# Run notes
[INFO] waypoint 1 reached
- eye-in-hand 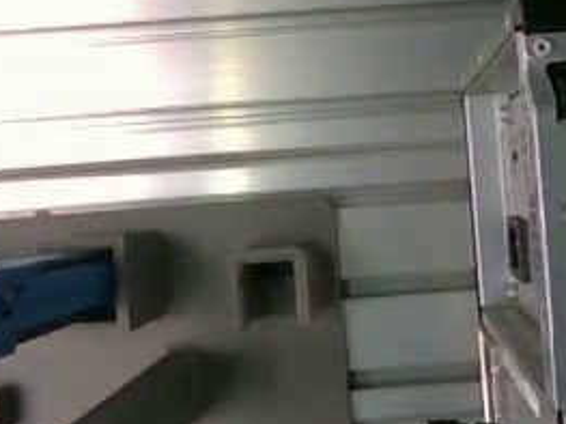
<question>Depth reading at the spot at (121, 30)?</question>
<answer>About 38.5 centimetres</answer>
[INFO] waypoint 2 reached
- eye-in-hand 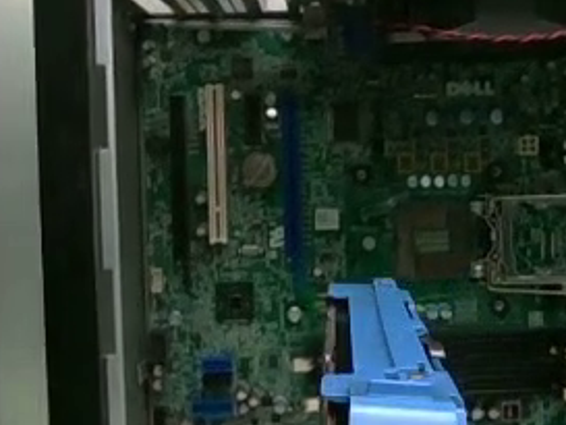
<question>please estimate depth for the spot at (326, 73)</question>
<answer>About 44.5 centimetres</answer>
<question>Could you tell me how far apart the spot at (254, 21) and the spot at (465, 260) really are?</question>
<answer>About 17.4 centimetres</answer>
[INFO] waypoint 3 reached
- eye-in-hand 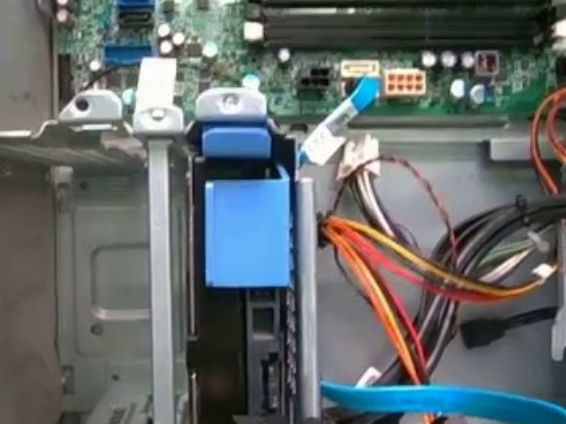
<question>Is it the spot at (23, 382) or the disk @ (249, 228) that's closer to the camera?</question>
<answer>The disk @ (249, 228)</answer>
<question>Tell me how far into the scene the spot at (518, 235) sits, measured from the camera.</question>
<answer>About 30.7 centimetres</answer>
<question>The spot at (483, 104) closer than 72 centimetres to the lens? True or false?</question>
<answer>True</answer>
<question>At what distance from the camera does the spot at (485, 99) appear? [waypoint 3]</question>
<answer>About 30.6 centimetres</answer>
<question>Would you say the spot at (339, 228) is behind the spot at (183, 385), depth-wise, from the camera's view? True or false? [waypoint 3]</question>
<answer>True</answer>
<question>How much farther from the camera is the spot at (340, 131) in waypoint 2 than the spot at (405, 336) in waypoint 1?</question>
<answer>7.3 centimetres</answer>
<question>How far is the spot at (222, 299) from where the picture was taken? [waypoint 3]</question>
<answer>About 16.1 centimetres</answer>
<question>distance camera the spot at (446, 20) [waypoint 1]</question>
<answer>About 36.6 centimetres</answer>
